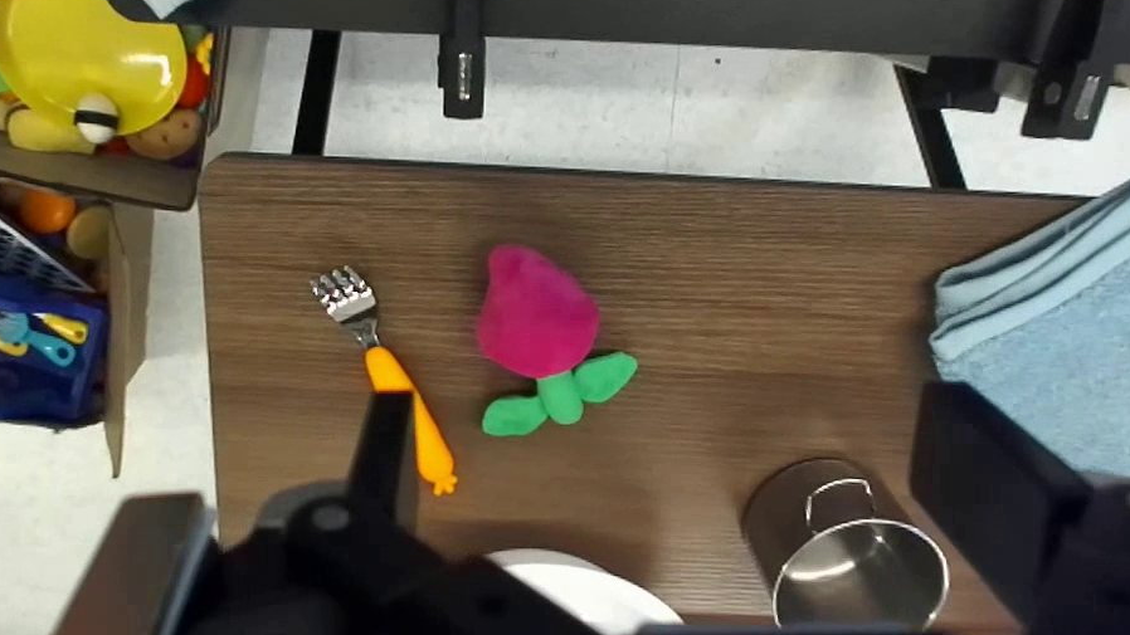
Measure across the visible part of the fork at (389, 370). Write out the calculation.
Physical size ≈ 14.4 cm
Opposite edges: (331, 272), (456, 483)
Size in the image = sqrt((456 - 331)^2 + (483 - 272)^2) = 245 px
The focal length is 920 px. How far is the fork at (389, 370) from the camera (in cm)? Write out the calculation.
Depth = focal length * physical size / size in the image = 920 * 14.4 / 245 = 54.1 cm
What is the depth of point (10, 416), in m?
1.035
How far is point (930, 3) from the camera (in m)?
0.422
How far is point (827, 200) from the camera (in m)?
0.484
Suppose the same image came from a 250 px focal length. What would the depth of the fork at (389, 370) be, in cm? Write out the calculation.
Depth = focal length * physical size / size in the image = 250 * 14.4 / 245 = 14.7 cm
